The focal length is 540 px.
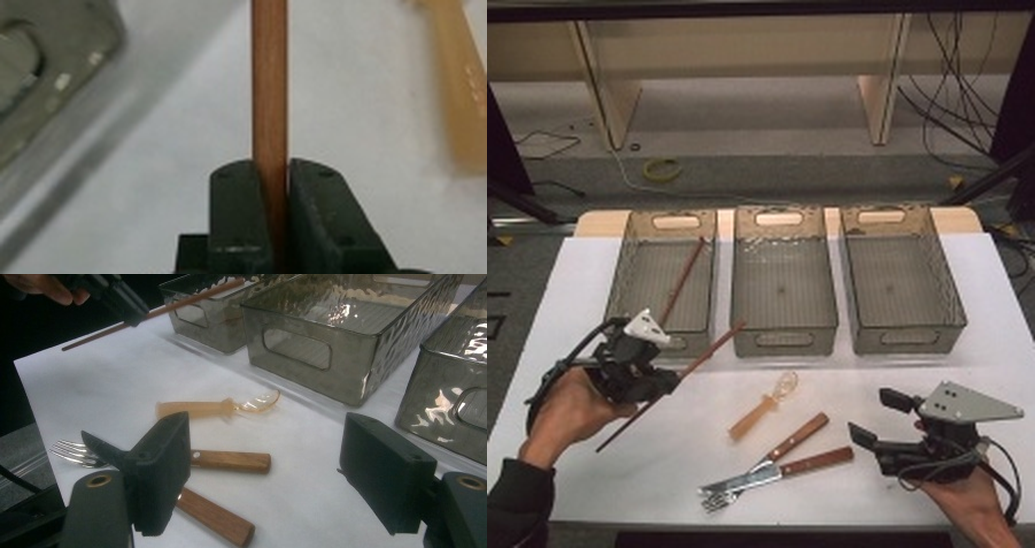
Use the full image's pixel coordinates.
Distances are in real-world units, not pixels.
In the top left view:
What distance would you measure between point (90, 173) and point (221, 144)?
48 millimetres

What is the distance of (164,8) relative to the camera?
209 millimetres

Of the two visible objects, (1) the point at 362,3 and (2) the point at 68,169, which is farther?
(1) the point at 362,3

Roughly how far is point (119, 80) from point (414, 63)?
11.1cm

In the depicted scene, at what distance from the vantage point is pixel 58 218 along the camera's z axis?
0.599 ft

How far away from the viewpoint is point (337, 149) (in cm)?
19.5

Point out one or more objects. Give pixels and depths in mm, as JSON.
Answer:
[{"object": "stick", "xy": [270, 21], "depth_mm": 91}]

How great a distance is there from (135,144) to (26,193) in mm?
41

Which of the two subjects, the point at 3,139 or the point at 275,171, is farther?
the point at 3,139

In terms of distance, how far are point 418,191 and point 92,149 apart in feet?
0.384

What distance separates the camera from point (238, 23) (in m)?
0.209

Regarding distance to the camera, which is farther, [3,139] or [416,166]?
[416,166]

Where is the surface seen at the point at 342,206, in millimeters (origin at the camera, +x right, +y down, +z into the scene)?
(16, 11, 85)

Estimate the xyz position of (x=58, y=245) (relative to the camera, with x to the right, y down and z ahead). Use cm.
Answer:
(-6.3, 3.7, 18.0)

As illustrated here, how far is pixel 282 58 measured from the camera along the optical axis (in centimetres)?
9.2

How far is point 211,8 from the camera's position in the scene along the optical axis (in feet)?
0.690

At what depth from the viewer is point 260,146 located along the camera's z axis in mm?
92

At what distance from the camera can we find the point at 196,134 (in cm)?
19.4
